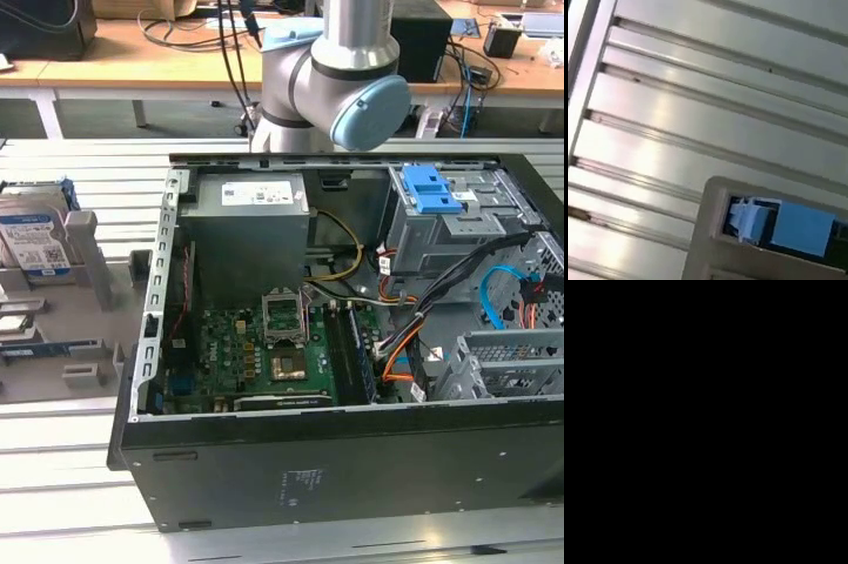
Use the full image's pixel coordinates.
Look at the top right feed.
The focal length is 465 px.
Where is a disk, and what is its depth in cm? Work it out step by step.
Location: (804, 228)
Edges: (776, 221), (829, 236)
Apparent span = √((829 - 776)² + (236 - 221)²) = 55 px
Physical span ≈ 2.6 cm
Distance from the camera = focal length × physical span / apparent span = 465 × 2.6 / 55 = 22.0 cm
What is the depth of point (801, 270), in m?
0.37
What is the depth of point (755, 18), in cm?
38.7
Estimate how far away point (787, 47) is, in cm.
38.4
